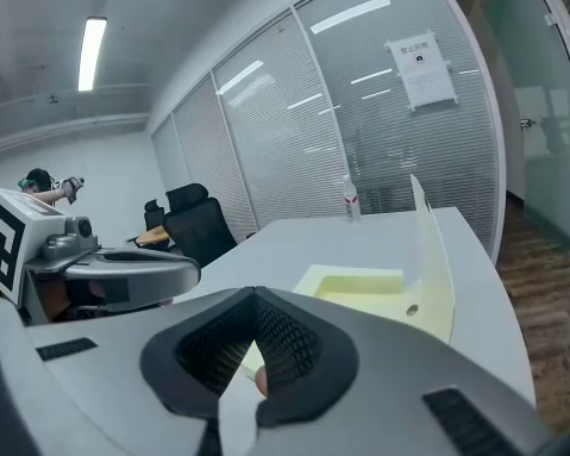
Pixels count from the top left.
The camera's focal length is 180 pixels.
Checking: how far is point (111, 89) from my camera right now, in meters?
1.63

Which one is deeper in the image, point (321, 220) or point (155, 201)?
point (155, 201)

Compare the depth of point (183, 174) and point (331, 138). Which is farther?
point (183, 174)

Q: distance between point (155, 201) and point (308, 72), in meters?
3.09

Would you say point (256, 89) lies more than 3.1m from where the camera is?
no

Can you measure point (256, 89) to point (111, 89), in meters?
2.77

What's the distance between point (183, 174) and point (321, 220), in meters?
2.56

Point (308, 72): less than 0.6m from camera?
no

